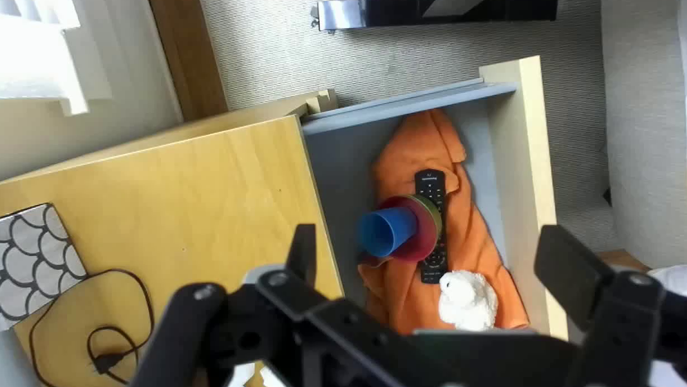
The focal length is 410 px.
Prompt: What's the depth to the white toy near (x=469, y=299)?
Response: 69.8 centimetres

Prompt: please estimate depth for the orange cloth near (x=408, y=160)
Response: 70.8 centimetres

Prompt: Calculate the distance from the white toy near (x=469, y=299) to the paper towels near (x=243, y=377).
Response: 38.4 centimetres

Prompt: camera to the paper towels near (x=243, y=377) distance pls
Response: 59.7 centimetres

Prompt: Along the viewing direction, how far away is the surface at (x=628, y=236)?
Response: 106.2 centimetres

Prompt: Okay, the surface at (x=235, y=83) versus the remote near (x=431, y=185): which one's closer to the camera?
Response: the remote near (x=431, y=185)

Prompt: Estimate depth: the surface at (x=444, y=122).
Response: 69.7 centimetres

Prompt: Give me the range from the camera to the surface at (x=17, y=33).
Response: 70.7 centimetres

